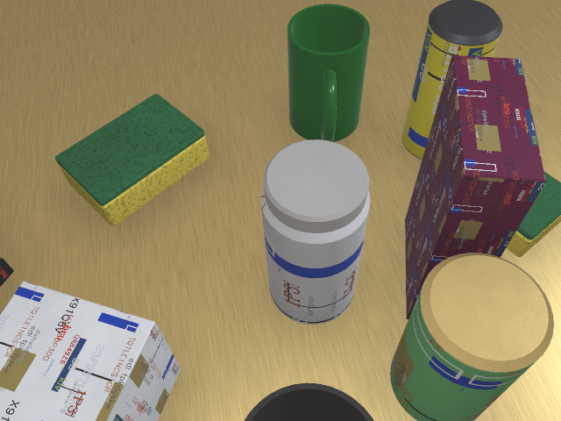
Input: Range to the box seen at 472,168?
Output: 0.258 m.
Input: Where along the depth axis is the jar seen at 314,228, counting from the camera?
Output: Its depth is about 0.289 m.
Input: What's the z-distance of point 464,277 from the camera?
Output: The camera is 0.278 m from point 464,277.
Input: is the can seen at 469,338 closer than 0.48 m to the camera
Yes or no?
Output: Yes
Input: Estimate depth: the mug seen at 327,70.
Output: It's roughly 0.428 m from the lens.
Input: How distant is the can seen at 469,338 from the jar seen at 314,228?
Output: My estimate is 0.095 m.
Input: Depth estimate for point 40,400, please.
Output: Estimated at 0.286 m.
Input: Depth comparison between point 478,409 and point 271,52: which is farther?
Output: That would be point 271,52.
